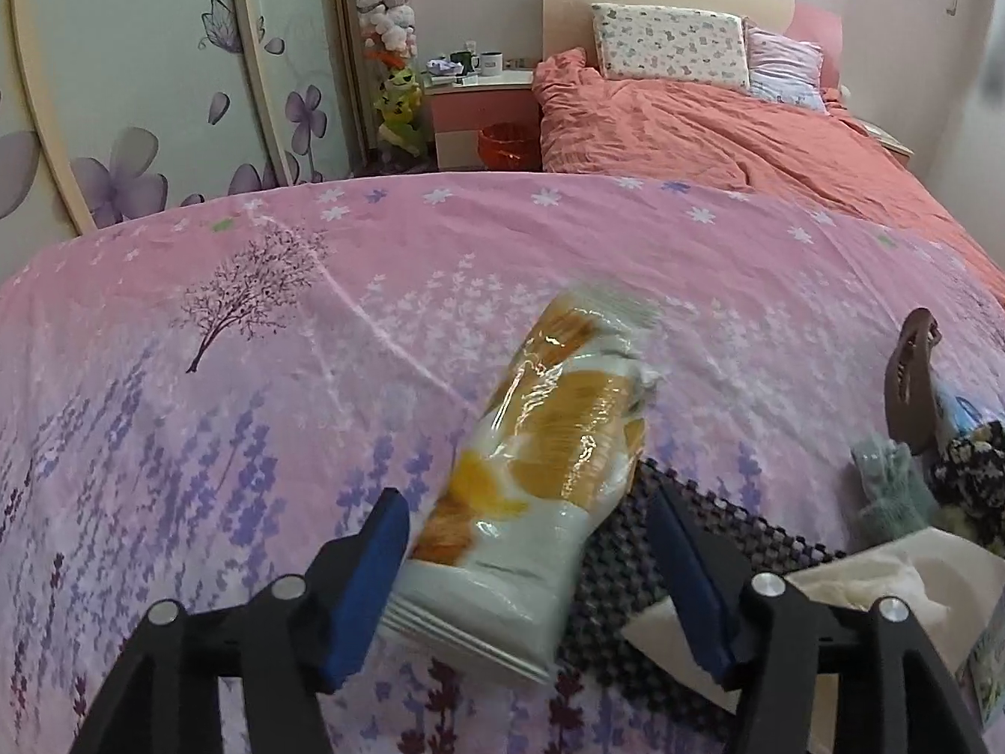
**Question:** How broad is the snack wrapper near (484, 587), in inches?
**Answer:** I'd say 1.8in.

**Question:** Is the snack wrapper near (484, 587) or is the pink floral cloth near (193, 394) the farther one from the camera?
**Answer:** The pink floral cloth is further.

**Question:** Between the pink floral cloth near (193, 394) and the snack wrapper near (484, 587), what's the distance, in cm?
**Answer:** Around 19.2cm.

